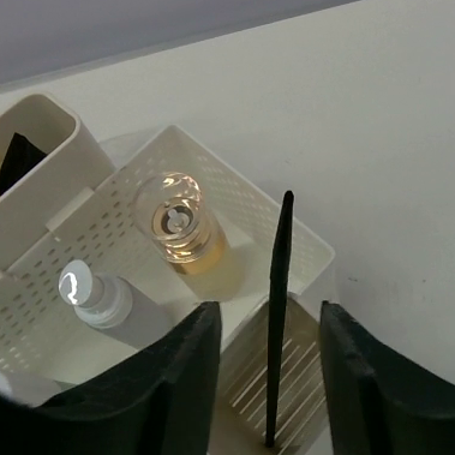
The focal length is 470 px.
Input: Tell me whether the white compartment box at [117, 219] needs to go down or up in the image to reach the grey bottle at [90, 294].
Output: Down.
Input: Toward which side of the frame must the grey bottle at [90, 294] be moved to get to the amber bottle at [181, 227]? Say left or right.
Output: Right.
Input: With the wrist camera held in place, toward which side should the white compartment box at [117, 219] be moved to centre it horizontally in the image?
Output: Right.
